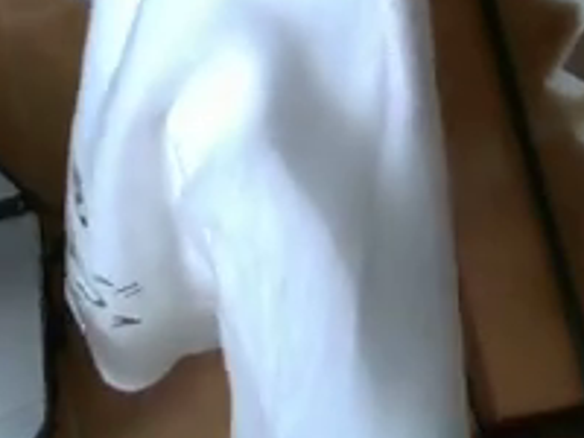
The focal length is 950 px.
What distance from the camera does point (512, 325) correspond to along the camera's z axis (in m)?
1.252

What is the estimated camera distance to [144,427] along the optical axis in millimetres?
1182

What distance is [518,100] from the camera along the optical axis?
4.296 ft

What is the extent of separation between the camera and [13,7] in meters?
1.203

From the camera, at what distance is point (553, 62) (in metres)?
1.336

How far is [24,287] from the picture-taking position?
0.898m

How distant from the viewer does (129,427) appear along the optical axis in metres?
1.180

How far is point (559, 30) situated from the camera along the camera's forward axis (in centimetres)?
134.7

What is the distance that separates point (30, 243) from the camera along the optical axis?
0.908 m
